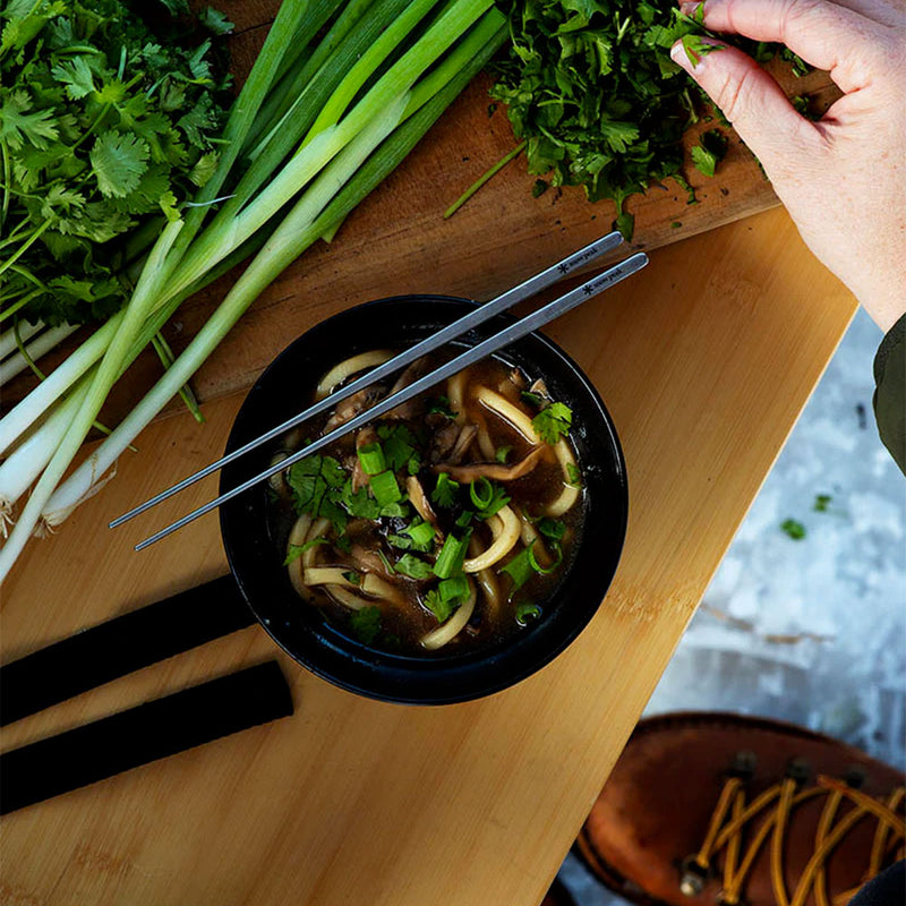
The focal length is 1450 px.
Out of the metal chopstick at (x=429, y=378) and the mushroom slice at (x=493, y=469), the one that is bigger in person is the metal chopstick.
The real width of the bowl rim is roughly 15.4 cm.
